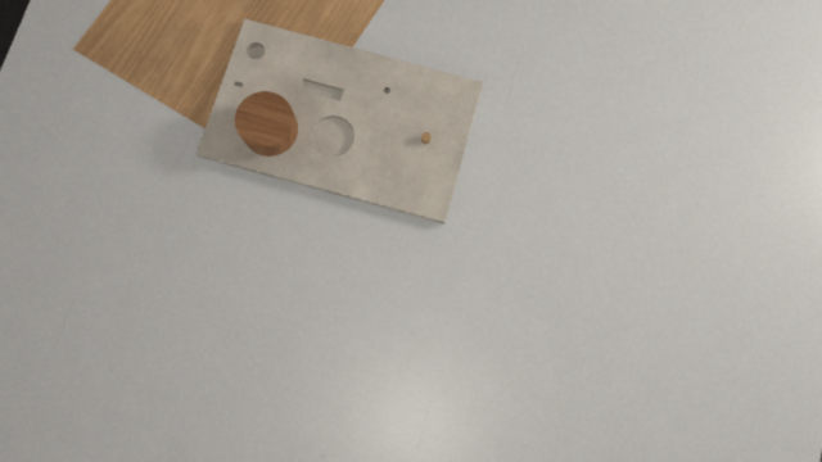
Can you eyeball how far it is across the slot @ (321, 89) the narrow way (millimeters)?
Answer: 11 millimetres.
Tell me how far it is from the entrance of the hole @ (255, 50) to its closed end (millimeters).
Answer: 7 millimetres.
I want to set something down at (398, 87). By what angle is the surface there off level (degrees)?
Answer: 0 degrees.
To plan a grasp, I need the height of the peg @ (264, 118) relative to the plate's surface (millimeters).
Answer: 24 millimetres.
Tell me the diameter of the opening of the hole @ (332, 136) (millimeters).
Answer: 36 millimetres.
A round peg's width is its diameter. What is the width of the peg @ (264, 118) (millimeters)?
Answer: 46 millimetres.
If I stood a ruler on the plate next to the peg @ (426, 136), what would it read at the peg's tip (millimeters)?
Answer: 7 millimetres.
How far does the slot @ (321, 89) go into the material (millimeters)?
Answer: 4 millimetres.
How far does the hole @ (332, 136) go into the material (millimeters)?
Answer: 4 millimetres.
